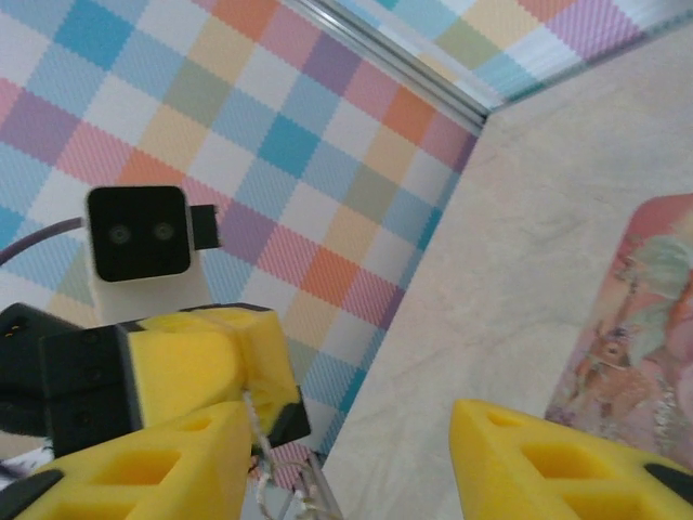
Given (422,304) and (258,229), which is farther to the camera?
(258,229)

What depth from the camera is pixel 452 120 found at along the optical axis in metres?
0.855

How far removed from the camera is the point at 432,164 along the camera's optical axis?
0.846 meters

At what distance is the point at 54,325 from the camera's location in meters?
0.234

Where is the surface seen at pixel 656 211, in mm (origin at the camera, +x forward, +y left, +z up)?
(281, -210, 33)

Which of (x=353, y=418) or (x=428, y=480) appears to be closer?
(x=428, y=480)

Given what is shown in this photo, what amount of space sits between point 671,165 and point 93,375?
48.0 cm

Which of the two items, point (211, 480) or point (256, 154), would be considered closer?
point (211, 480)

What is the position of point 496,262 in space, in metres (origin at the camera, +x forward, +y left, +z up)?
(0.560, -0.205, -0.002)

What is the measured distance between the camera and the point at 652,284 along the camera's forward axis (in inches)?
10.20

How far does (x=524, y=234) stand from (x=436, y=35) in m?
0.400

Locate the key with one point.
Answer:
(266, 460)

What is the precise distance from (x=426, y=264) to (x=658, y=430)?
1.715ft

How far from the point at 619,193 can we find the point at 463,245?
0.814 feet

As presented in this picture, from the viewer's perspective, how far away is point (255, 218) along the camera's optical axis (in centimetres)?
75.0

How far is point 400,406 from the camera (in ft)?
1.977

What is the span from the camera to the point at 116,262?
182mm

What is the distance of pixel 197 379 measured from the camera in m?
0.120
